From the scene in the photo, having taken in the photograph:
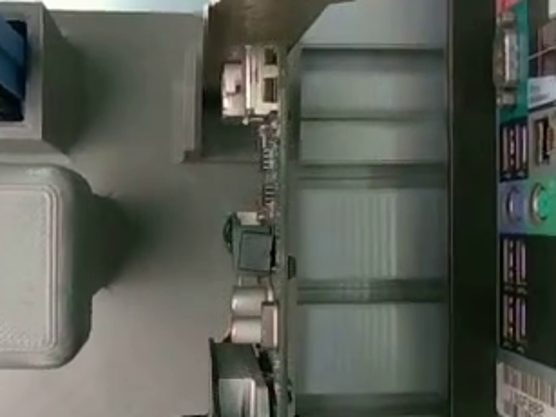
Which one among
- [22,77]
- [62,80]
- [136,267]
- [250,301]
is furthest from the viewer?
[136,267]

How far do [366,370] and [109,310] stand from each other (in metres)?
0.090

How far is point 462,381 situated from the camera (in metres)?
0.237

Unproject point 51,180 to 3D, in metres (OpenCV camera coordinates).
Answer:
(-0.031, -0.004, 0.096)

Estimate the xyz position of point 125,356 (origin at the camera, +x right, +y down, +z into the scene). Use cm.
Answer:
(-5.1, 4.9, 23.2)

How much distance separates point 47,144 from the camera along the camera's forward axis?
0.202 metres

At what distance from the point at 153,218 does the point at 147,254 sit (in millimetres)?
12

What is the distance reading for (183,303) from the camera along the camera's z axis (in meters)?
0.235

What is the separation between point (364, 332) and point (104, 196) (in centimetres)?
10.0

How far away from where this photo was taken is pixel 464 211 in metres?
0.236

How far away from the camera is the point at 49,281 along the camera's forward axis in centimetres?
9.5

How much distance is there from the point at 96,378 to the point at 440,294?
0.394 ft

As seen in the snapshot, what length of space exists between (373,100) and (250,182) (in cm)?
5.1

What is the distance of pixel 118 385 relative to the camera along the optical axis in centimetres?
23.1

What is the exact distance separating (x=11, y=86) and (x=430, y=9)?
14.3 cm

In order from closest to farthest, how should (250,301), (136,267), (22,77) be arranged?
(250,301) → (22,77) → (136,267)

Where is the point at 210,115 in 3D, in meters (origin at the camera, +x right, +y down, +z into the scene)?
(-0.021, -0.029, 0.222)

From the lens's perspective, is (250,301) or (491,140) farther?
(491,140)

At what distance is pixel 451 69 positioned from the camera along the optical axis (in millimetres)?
237

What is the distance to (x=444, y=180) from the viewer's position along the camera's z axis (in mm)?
251

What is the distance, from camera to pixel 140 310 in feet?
0.763

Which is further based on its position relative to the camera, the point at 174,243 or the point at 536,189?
the point at 174,243
